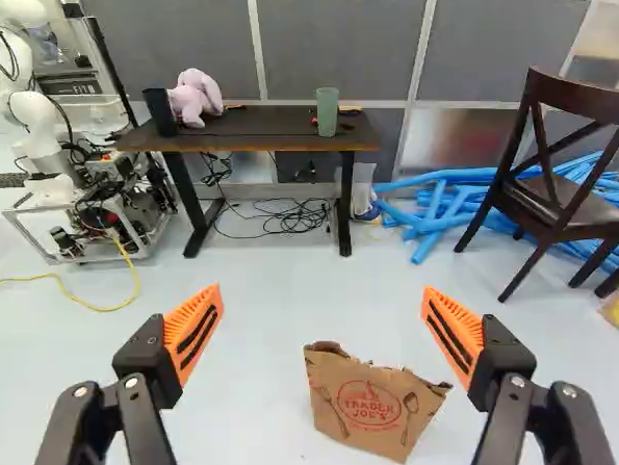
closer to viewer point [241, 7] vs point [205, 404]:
Point [205, 404]
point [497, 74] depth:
1.32 m
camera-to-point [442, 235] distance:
1.49 m
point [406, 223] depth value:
1.44 m
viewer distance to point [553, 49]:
1.23 m
